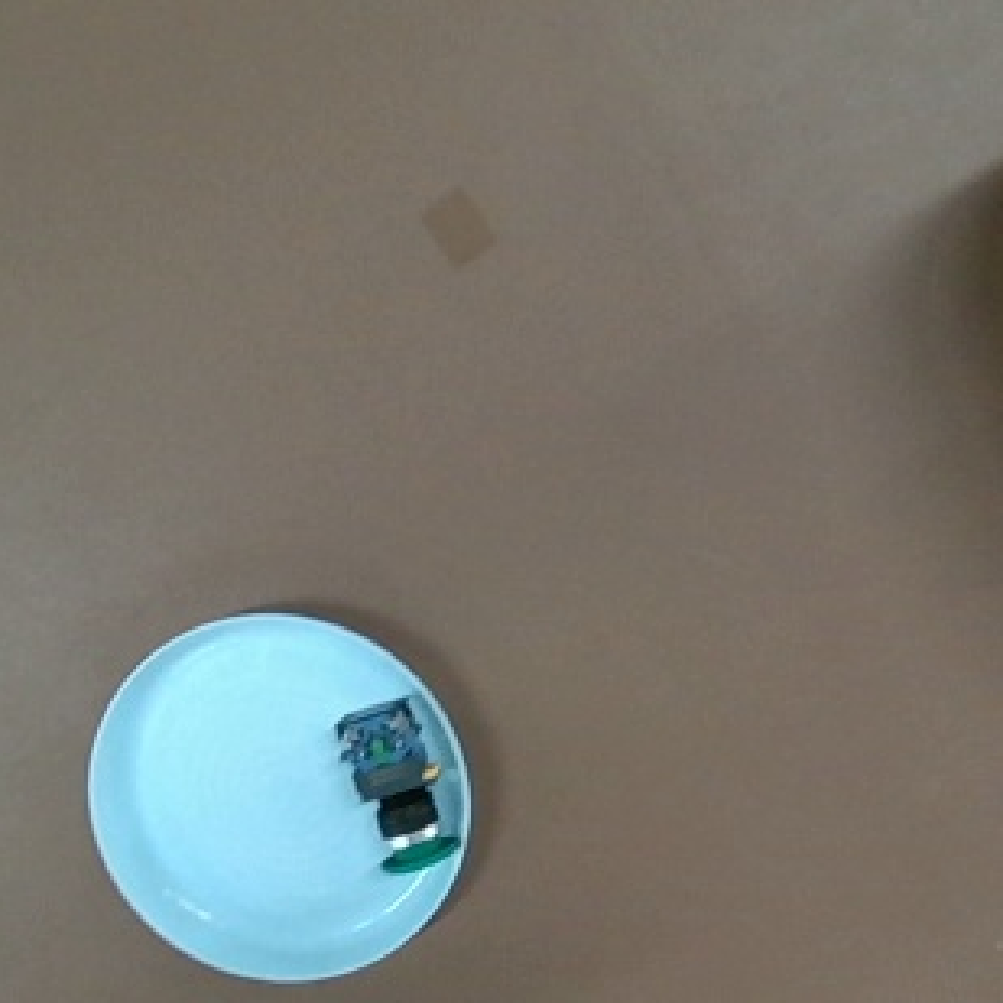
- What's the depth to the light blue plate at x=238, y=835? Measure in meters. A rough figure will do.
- 0.63 m
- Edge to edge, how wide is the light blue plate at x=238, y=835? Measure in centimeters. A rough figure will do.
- 18 cm
